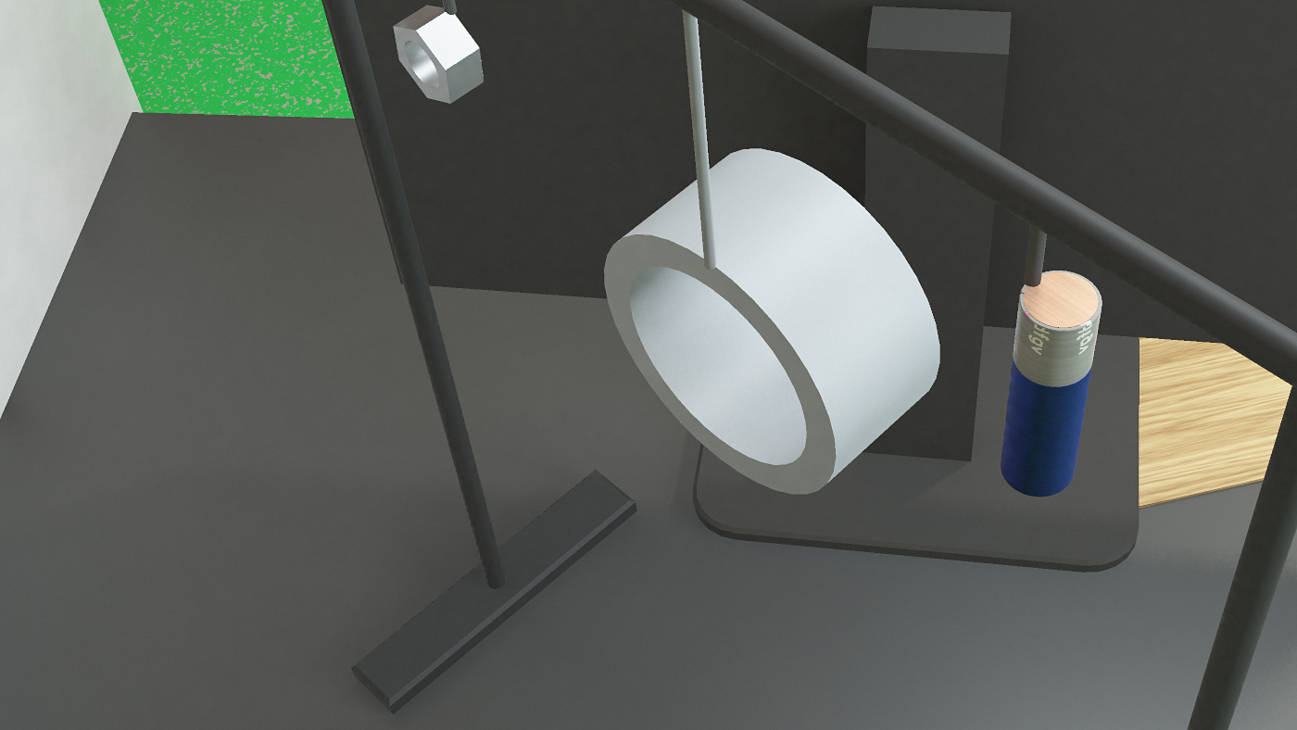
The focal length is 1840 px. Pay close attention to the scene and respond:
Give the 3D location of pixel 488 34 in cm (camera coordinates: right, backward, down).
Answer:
(-6.9, -79.0, -14.2)

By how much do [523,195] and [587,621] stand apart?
21.0 cm

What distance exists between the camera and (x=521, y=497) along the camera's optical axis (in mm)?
949

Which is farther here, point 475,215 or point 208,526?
point 208,526

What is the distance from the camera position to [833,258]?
53.8 centimetres

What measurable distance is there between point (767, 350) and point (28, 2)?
589 mm

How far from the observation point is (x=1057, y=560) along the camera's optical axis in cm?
88.7

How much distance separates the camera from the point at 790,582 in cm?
90.4

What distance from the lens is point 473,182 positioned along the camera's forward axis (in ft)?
2.836

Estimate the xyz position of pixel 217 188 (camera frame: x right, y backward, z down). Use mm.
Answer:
(-261, -1112, -107)

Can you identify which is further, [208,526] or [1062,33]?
[208,526]

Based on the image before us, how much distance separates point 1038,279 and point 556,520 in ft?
1.753

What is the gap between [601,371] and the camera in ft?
3.274

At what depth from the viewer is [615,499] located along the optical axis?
3.048 feet

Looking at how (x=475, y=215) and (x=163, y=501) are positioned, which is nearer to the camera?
(x=475, y=215)

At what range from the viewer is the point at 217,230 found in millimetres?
1090

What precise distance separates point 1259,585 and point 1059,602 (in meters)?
0.476
